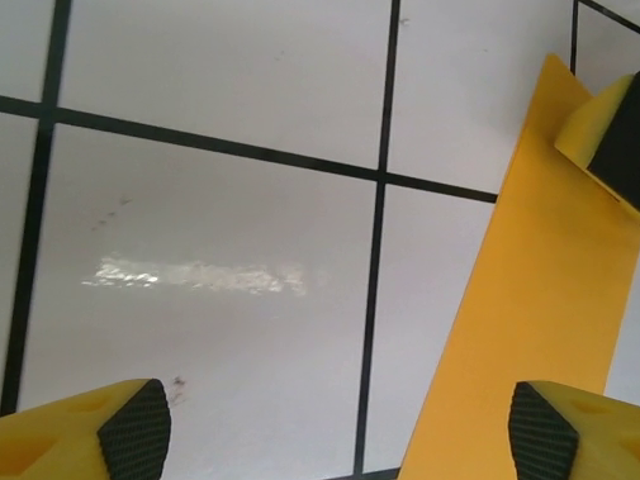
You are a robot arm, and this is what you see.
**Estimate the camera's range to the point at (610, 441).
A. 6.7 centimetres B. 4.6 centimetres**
A.

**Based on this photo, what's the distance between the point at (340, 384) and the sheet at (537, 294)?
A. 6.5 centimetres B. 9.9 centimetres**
B.

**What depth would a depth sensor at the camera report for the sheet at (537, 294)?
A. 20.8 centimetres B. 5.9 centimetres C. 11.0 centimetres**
A.

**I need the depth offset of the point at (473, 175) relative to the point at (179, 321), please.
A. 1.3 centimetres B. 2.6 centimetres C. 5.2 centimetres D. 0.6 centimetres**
C.

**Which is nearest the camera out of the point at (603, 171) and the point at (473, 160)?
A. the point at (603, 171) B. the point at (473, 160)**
A.

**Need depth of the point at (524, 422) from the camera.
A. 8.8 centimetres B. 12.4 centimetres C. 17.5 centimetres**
A.

